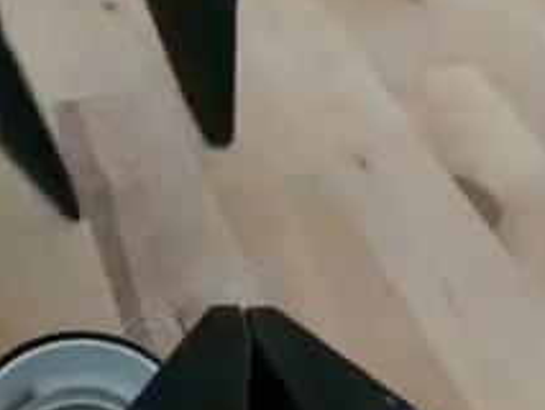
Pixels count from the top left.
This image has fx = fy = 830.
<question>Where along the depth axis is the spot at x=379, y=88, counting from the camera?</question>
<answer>33.6 centimetres.</answer>
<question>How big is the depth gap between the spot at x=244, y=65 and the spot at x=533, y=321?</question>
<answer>About 6.9 centimetres.</answer>
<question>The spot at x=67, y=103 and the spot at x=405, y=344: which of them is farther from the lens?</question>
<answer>The spot at x=67, y=103.</answer>
